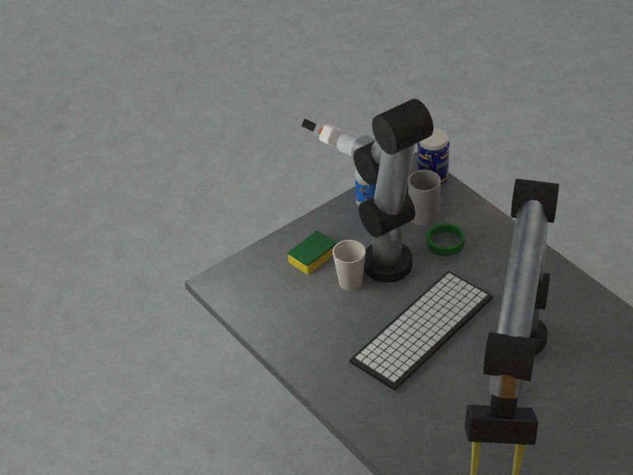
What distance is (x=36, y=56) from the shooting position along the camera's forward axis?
508.8 cm

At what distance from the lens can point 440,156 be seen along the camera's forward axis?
3.259 m

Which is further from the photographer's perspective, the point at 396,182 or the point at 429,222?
the point at 429,222

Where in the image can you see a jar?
(434, 154)

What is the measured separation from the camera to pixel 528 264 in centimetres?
248.6

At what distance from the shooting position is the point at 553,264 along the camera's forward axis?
310.7 cm

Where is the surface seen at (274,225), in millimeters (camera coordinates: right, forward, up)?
(-140, 4326, 40)

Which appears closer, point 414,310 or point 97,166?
point 414,310

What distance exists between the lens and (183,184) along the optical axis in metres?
4.495

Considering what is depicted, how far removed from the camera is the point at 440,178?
10.426 feet

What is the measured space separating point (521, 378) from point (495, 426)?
0.106 metres

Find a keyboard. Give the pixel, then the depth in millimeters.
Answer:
(420, 330), 2953 millimeters

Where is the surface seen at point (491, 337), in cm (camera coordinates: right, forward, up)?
(31.8, 237.6, -18.1)

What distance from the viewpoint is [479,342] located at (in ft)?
9.651

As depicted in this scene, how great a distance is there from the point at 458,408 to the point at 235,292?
2.026 ft

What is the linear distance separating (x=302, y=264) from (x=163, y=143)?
5.515 ft

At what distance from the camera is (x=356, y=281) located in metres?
3.056

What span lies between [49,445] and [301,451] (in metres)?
0.718

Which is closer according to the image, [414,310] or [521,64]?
[414,310]
